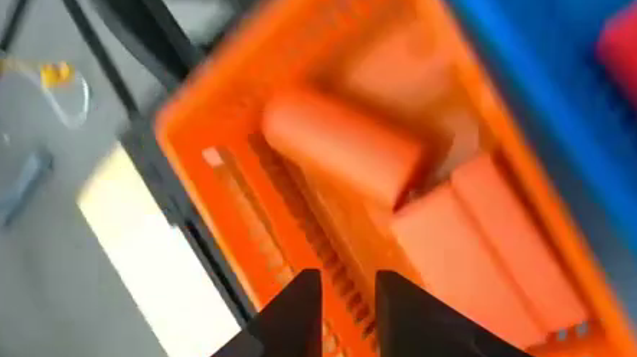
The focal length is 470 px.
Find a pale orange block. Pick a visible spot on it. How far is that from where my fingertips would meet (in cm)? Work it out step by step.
Where the fingertips would meet: at (352, 294), depth ≈ 11.0 cm
Pale orange block: at (489, 199), depth ≈ 14.0 cm
Ahead = object depth − fingertip depth = 14.0 − 11.0 = 3.0 cm
Right of the fingertips ≈ 4.4 cm
Down from the fingertips ≈ -2.3 cm
Straight-line distance = √(ahead² + right² + down²) = √(3.0² + 4.4² + (-2.3)²) = 5.8 cm
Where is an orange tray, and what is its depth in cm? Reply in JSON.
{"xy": [352, 33], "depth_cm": 17.7}
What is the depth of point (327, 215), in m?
0.217
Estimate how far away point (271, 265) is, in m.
0.193
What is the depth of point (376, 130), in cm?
17.8
